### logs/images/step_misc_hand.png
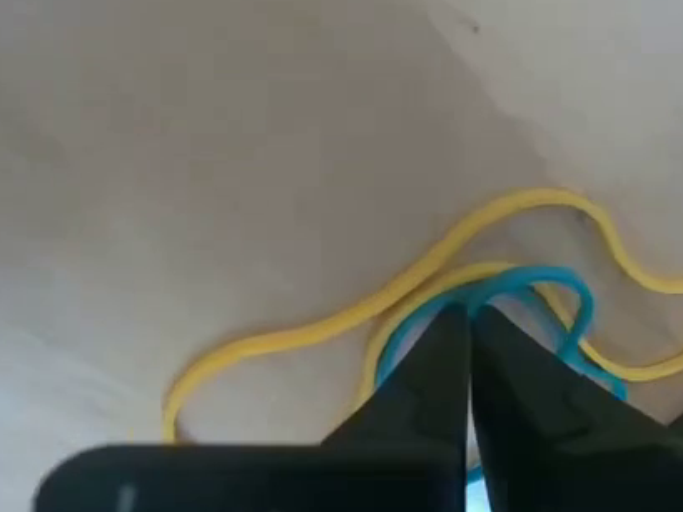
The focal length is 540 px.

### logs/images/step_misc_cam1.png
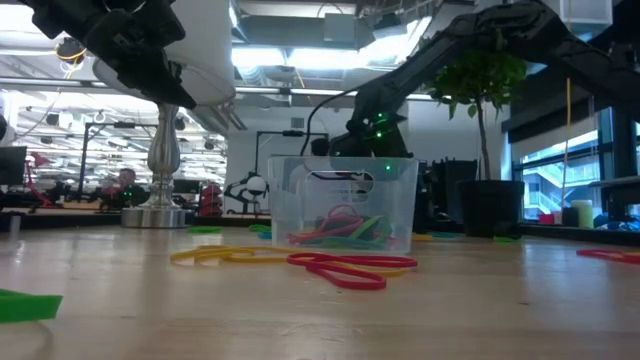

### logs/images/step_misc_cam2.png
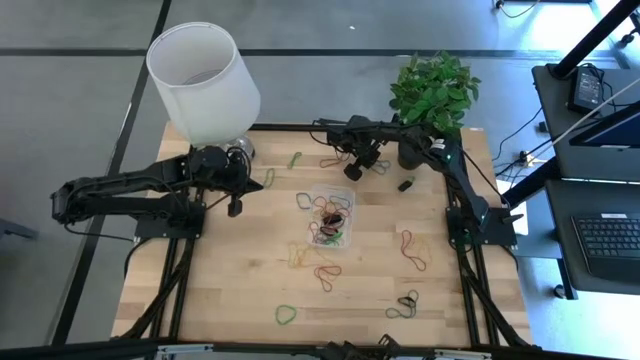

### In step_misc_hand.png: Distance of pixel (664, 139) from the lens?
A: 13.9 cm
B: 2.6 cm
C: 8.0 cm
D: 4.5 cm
C

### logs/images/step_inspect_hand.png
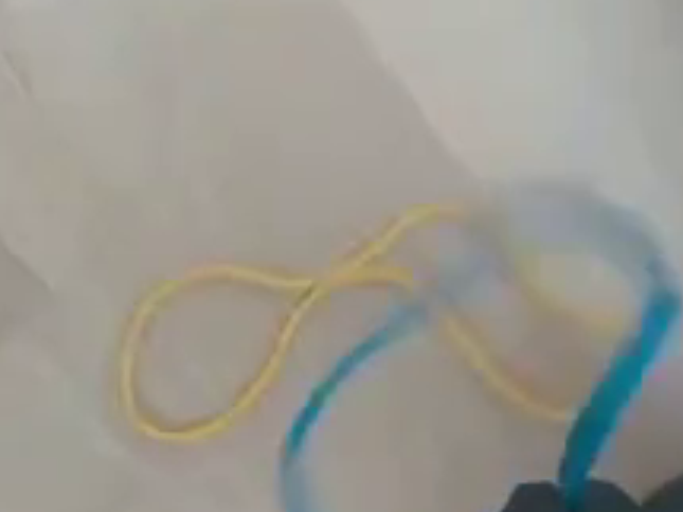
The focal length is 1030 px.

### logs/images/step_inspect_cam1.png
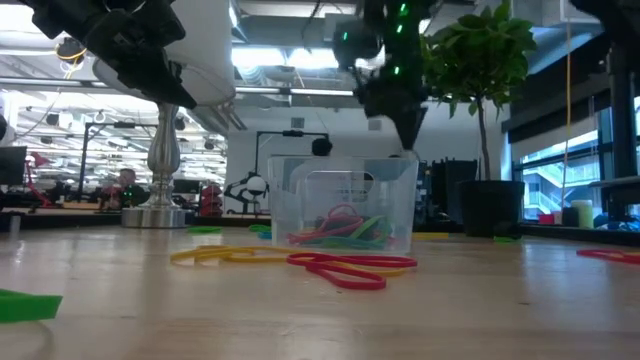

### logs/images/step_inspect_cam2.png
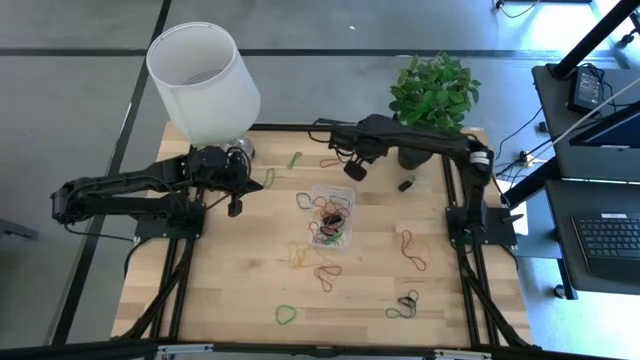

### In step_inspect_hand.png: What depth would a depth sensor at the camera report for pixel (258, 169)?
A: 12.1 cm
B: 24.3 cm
B

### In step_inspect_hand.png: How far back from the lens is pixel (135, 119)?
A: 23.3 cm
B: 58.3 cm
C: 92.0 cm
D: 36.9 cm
A

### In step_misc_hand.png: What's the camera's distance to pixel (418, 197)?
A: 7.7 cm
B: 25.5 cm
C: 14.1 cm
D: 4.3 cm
A

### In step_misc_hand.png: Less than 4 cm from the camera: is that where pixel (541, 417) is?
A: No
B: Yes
A

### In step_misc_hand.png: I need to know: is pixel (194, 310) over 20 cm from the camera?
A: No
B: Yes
A

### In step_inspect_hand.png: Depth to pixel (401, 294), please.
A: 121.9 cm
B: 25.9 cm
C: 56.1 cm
B

